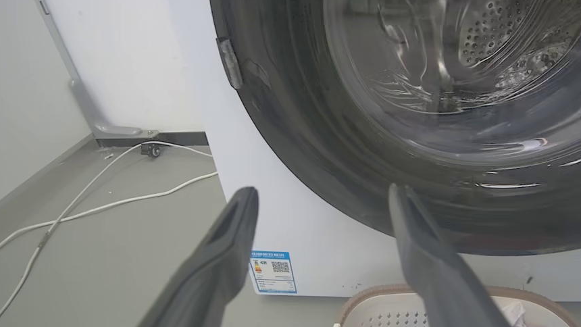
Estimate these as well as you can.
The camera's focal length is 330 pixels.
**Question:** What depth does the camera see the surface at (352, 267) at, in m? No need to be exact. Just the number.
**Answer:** 0.50

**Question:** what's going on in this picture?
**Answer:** a gripper is reaching toward the front of a white appliance with a big round dark door, with a basket below it and white cables on the floor to the left.

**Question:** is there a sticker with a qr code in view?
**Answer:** yes, there's a blue and white sticker with a qr code near the bottom of the machine.

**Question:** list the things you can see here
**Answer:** washing machine, gripper fingers, basket, cables, label sticker

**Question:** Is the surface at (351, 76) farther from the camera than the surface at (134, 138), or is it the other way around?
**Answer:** surface at (134, 138)

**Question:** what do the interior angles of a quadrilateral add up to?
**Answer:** they add up to 360 degrees.

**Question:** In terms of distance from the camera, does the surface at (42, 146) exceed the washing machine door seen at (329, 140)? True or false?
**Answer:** true

